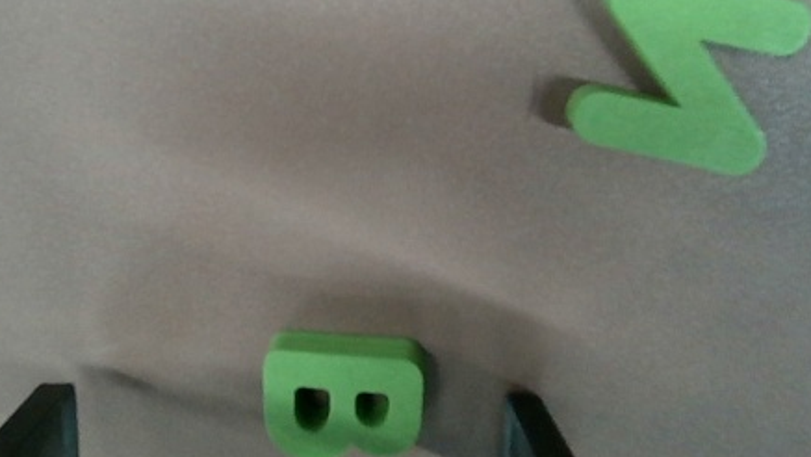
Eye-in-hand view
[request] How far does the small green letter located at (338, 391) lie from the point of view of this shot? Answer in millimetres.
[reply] 139 mm
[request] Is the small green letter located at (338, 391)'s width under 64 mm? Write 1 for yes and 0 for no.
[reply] 1
